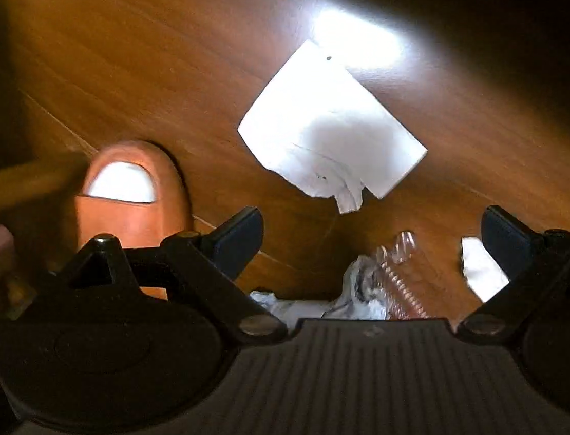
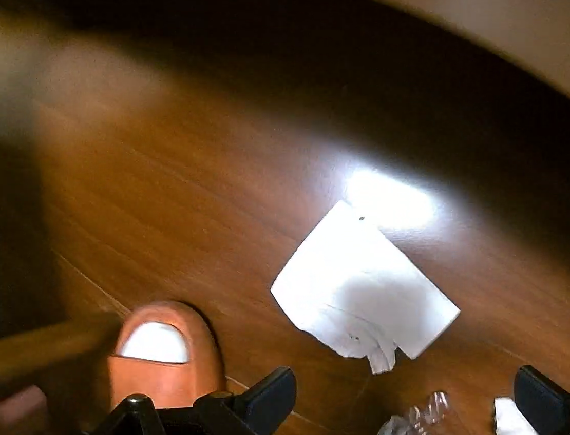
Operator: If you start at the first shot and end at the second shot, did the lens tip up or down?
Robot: Up.
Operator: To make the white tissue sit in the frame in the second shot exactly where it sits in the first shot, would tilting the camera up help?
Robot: No.
